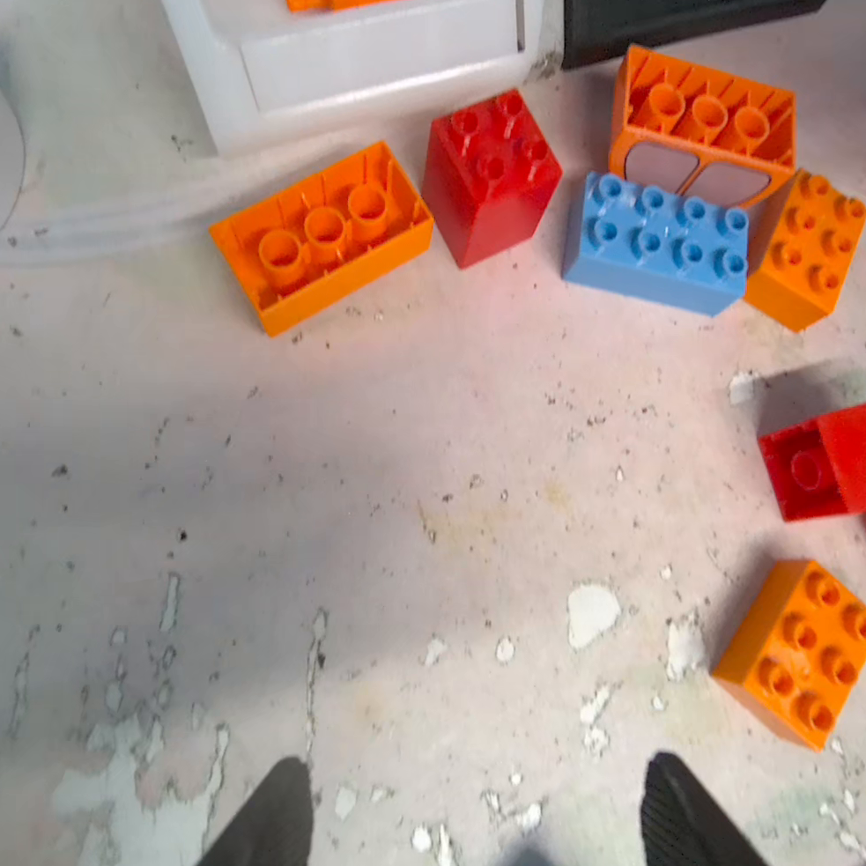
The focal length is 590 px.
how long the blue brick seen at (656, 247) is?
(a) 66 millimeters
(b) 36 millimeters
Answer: a
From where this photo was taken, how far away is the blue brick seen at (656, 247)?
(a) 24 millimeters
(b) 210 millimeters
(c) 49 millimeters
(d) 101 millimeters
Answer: b
